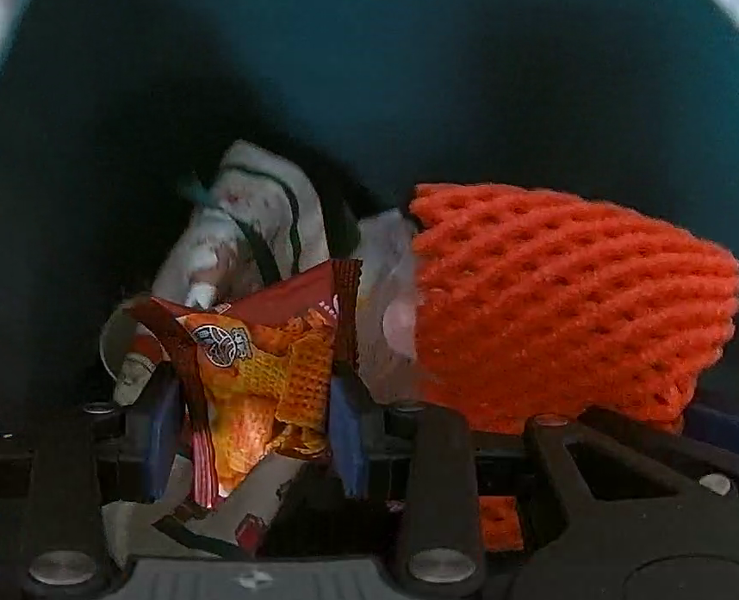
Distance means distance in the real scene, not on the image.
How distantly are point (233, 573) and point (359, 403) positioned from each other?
0.057 m

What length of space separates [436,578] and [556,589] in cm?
1.3

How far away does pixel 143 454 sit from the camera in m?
0.094

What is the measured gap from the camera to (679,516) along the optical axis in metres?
0.072

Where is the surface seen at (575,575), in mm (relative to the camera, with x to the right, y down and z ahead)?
(23, 30, 64)

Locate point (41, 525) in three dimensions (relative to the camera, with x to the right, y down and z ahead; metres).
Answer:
(-0.036, 0.027, 0.063)

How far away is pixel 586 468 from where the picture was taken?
0.093m

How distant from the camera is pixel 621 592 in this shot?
6.0 centimetres

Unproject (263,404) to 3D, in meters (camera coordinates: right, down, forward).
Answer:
(-0.022, 0.023, 0.137)

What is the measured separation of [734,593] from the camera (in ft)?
0.190

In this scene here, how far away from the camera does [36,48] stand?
129 mm

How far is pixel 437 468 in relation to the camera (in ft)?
0.284

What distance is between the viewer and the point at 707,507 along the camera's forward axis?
7.3 cm

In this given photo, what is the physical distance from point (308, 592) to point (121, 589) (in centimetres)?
1.9

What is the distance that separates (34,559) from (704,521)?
0.258ft

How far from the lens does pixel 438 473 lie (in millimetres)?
85
